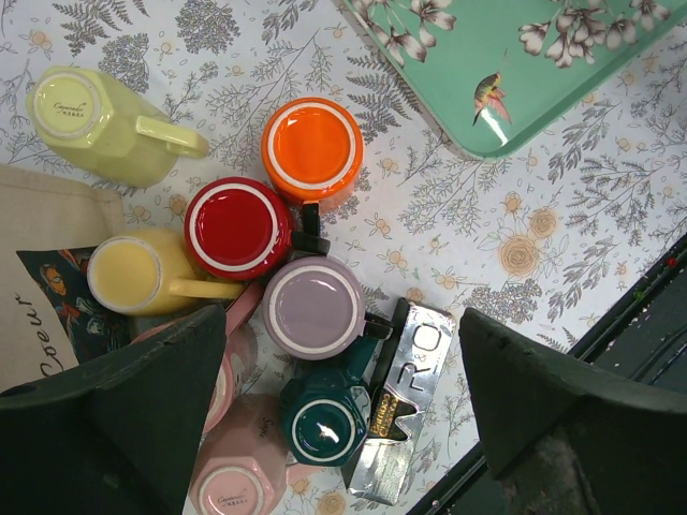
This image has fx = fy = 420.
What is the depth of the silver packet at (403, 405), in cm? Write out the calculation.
Real size ~ 4.8 cm
Endpoints: (375, 396), (425, 412)
Apparent size = sqrt((425 - 375)**2 + (412 - 396)**2) = 52 px
Distance = focal length * real size / apparent size = 420 * 4.8 / 52 = 38.8 cm
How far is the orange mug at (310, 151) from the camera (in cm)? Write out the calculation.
Real size ~ 8.0 cm
Endpoints: (262, 141), (361, 163)
Apparent size = sqrt((361 - 262)**2 + (163 - 141)**2) = 101 px
Distance = focal length * real size / apparent size = 420 * 8.0 / 101 = 33.3 cm
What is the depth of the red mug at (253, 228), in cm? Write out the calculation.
Real size ~ 7.8 cm
Endpoints: (236, 177), (267, 271)
Apparent size = sqrt((267 - 236)**2 + (271 - 177)**2) = 99 px
Distance = focal length * real size / apparent size = 420 * 7.8 / 99 = 33.1 cm
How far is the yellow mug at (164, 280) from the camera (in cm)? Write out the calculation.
Real size ~ 6.9 cm
Endpoints: (151, 228), (172, 311)
Apparent size = sqrt((172 - 151)**2 + (311 - 228)**2) = 86 px
Distance = focal length * real size / apparent size = 420 * 6.9 / 86 = 33.7 cm
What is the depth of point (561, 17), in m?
0.422
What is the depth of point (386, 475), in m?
0.382
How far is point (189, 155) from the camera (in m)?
0.398
